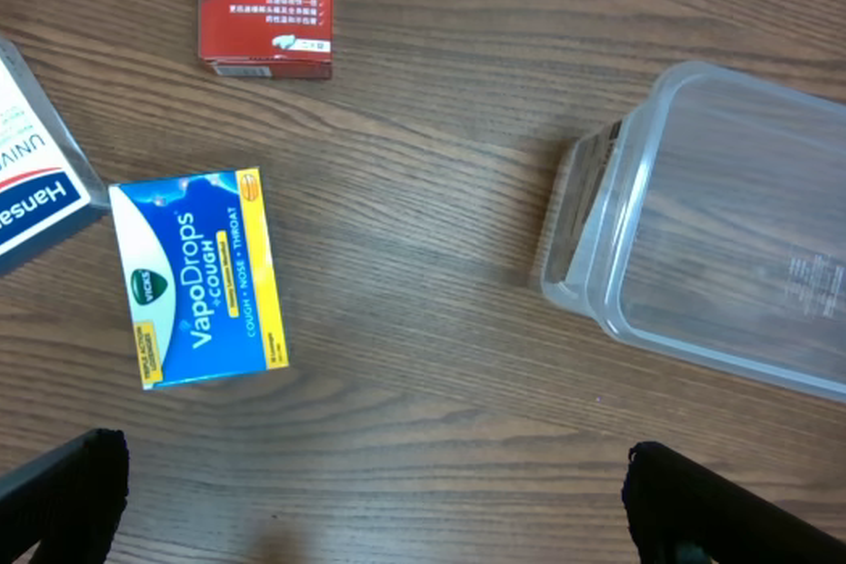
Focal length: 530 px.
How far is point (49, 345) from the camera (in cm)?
30.3
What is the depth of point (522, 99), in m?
0.327
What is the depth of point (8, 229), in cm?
26.5
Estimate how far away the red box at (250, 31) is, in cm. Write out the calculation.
Physical span ≈ 7.1 cm
Endpoints: (199, 31), (332, 31)
Span in pixels = 332 - 199 = 133 px
Depth = focal length · physical span / span in pixels = 530 · 7.1 / 133 = 28.3 cm
